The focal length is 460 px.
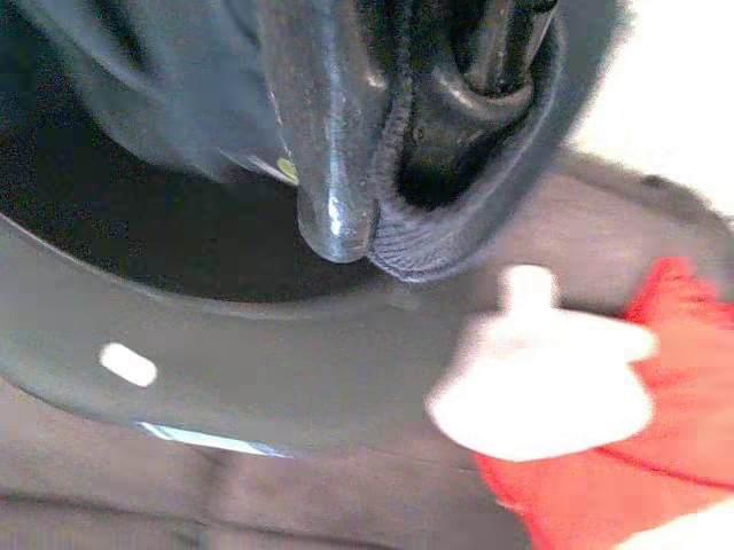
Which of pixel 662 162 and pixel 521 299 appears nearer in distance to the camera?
pixel 521 299

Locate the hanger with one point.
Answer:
[465,96]

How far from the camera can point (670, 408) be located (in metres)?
0.60

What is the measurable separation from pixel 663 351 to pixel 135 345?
2.042 ft

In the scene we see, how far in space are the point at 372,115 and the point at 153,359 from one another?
292 millimetres

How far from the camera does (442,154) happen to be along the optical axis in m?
0.06

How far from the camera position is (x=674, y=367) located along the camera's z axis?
59.2cm

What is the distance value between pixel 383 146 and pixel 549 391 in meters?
0.54

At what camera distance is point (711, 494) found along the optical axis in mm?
606

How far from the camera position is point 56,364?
0.29 m

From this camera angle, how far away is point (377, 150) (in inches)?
2.30

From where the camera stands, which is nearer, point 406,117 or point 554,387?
point 406,117

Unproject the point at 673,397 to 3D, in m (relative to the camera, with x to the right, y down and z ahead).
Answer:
(0.409, 0.156, 0.599)

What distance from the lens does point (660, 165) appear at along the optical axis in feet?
3.01

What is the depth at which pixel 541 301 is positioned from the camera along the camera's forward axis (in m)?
0.58

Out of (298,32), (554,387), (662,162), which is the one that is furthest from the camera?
(662,162)

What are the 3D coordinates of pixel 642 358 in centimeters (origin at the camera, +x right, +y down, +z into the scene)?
(36.0, 10.2, 58.8)

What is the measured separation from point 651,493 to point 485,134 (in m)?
0.78
